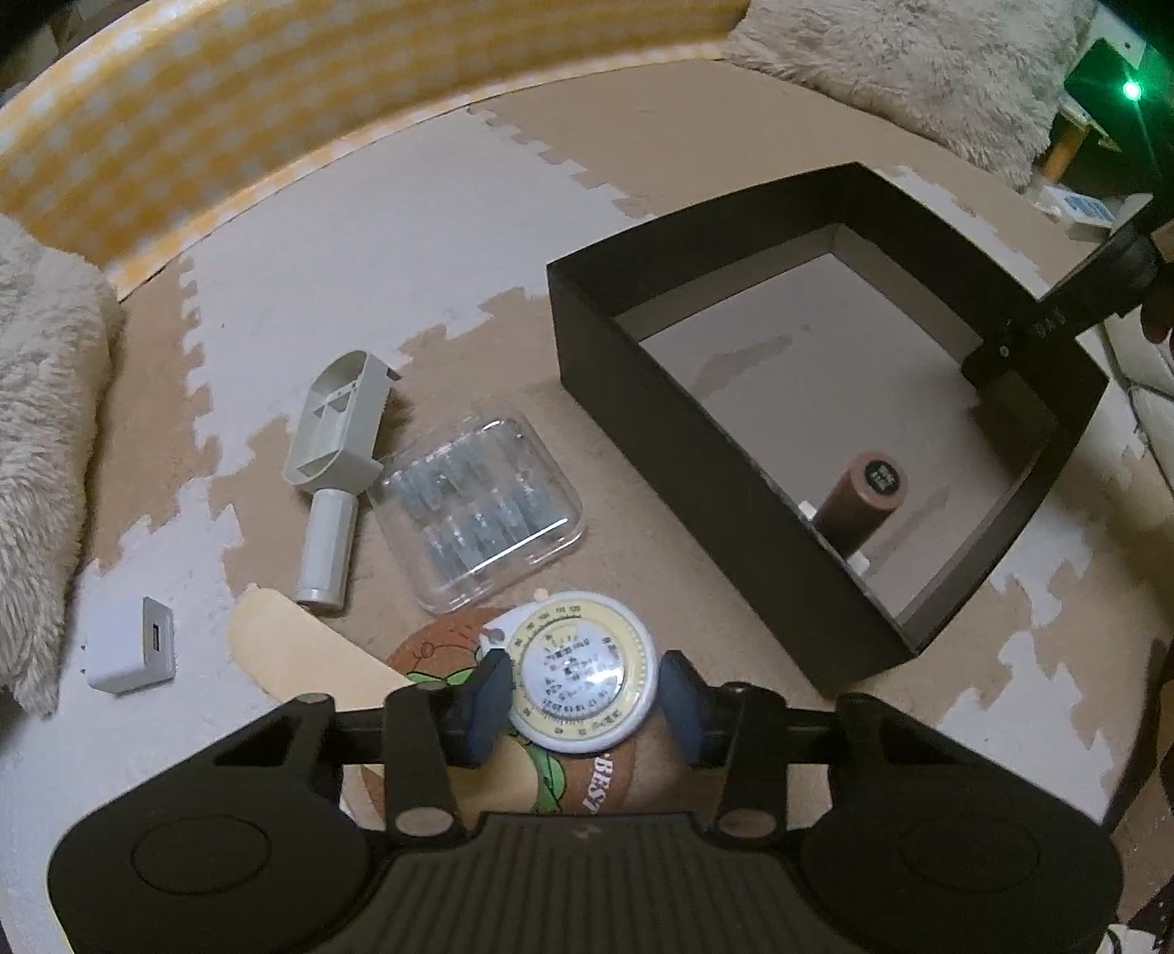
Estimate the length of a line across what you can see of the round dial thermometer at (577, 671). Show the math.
Physical size ≈ 4.9 cm
Opposite edges: (549, 598), (608, 747)
Size in pixels = sqrt((608 - 549)^2 + (747 - 598)^2) = 160 px
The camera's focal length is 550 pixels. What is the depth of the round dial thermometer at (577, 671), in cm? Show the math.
Depth = focal length * physical size / size in pixels = 550 * 4.9 / 160 = 16.8 cm
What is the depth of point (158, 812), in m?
0.049
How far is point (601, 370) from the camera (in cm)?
19.3
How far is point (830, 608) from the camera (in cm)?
14.4
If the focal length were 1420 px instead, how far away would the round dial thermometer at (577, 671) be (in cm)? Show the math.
Depth = focal length * physical size / size in pixels = 1420 * 4.9 / 160 = 43.5 cm
